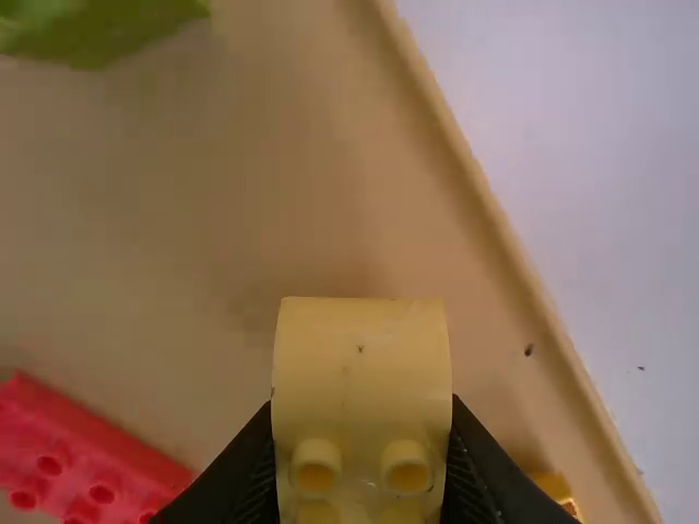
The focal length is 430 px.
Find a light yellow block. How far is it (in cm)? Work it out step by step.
Position in the image: (363, 370)
Edges: (272, 411), (450, 411)
Size in the image = 450 - 272 = 178 px
True size ≈ 3.2 cm
Distance = focal length * true size / size in the image = 430 * 3.2 / 178 = 7.7 cm
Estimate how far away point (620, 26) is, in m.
0.10
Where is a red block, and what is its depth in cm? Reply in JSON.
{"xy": [71, 466], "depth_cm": 12.9}
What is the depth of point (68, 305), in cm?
12.4
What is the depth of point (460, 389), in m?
0.13
